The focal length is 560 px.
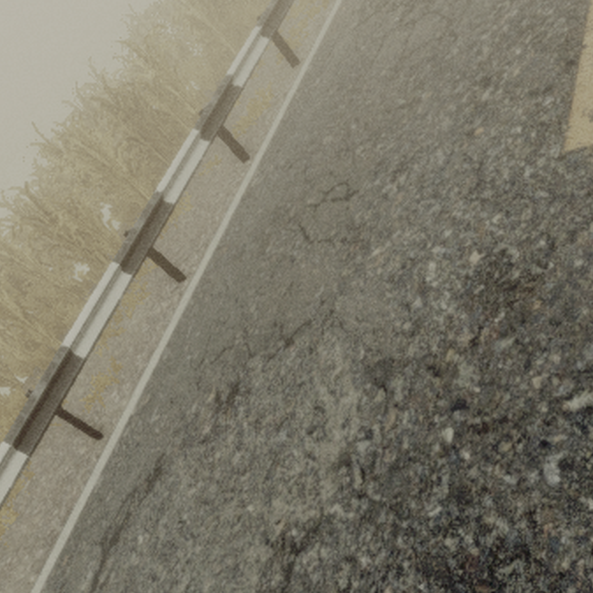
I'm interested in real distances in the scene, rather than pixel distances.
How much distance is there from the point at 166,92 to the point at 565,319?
7.36 meters

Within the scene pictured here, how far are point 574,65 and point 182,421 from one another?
3.95 meters

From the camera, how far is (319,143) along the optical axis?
240 inches

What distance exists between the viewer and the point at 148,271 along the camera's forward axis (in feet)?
23.9

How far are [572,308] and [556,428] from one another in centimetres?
68

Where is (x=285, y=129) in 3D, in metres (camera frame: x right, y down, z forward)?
(-0.18, -2.07, 6.94)

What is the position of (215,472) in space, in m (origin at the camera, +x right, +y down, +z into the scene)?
(-0.60, 1.25, 4.03)

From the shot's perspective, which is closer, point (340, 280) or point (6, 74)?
point (340, 280)

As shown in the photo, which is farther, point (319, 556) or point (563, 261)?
point (563, 261)

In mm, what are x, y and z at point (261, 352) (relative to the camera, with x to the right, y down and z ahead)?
(-314, 442, 4537)

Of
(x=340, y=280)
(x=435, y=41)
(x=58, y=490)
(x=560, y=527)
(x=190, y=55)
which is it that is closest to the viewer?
(x=560, y=527)

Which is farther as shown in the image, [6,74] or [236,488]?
[6,74]

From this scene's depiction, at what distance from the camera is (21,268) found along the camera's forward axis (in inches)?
318

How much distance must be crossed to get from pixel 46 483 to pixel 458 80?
221 inches

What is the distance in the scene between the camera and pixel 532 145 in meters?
4.15

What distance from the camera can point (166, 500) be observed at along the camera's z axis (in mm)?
4162

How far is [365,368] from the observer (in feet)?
12.4

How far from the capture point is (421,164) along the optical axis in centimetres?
475

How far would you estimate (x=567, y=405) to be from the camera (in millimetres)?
2955

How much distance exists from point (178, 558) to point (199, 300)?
8.60 ft

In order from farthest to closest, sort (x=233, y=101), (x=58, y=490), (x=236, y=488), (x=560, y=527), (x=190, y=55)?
1. (x=190, y=55)
2. (x=233, y=101)
3. (x=58, y=490)
4. (x=236, y=488)
5. (x=560, y=527)

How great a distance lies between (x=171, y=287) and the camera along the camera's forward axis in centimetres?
660

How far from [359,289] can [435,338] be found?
0.82 metres
